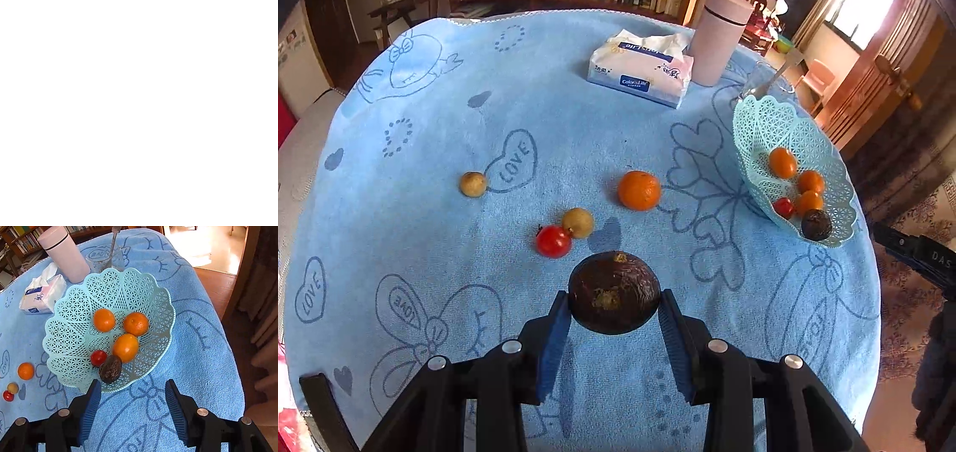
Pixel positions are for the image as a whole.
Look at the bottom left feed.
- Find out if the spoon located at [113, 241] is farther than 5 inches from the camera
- Yes
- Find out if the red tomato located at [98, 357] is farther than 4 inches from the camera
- Yes
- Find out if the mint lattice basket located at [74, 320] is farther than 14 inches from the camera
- No
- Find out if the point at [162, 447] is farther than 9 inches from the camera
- No
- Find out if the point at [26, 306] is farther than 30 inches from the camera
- No
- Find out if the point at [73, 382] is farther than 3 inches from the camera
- Yes
